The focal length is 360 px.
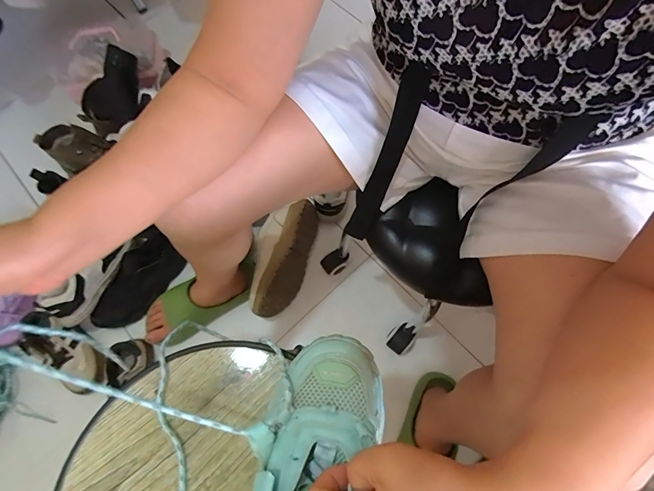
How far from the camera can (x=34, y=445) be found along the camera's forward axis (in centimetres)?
68.0

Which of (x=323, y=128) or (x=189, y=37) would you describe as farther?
(x=189, y=37)

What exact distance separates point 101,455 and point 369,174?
398mm

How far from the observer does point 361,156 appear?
1.433 feet

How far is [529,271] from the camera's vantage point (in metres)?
0.36

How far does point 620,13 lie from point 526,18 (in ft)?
0.16

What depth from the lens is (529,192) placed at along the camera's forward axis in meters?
0.38

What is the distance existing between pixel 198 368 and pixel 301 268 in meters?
0.45

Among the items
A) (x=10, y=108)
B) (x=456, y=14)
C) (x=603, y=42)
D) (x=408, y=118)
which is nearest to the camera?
(x=603, y=42)

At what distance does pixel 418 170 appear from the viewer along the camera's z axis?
47.5 cm

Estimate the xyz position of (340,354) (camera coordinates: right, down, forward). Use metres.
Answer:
(0.011, 0.090, 0.293)

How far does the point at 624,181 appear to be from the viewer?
352 millimetres

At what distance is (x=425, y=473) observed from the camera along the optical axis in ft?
0.67

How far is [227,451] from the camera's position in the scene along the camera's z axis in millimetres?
315

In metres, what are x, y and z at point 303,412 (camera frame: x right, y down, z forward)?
(-0.018, 0.127, 0.272)

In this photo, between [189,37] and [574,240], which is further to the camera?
[189,37]

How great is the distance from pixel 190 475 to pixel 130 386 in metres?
0.10

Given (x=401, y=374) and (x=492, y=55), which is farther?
(x=401, y=374)

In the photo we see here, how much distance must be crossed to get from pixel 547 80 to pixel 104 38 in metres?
1.05

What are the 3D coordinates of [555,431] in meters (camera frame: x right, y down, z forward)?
(0.135, 0.110, 0.211)

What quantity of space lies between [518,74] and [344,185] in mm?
265

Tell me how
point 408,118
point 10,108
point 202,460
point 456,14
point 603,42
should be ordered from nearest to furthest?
point 603,42 < point 456,14 < point 202,460 < point 408,118 < point 10,108

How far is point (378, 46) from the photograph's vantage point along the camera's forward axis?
16.92 inches
